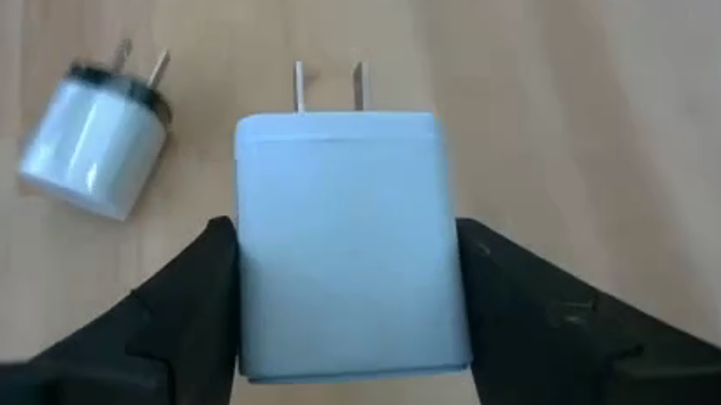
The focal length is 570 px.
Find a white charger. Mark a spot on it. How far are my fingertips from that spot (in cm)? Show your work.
Where the fingertips would meet: at (350, 243), depth ≈ 11.0 cm
White charger: at (353, 290), depth ≈ 8.8 cm
Ahead = object depth - fingertip depth = 8.8 - 11.0 = -2.2 cm
Right of the fingertips ≈ -0.1 cm
Down from the fingertips ≈ 0.4 cm
Straight-line distance = √(ahead² + right² + down²) = √((-2.2)² + (-0.1)² + 0.4²) = 2.2 cm
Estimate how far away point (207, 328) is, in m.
0.073
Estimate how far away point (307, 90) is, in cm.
18.6
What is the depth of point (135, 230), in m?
0.165
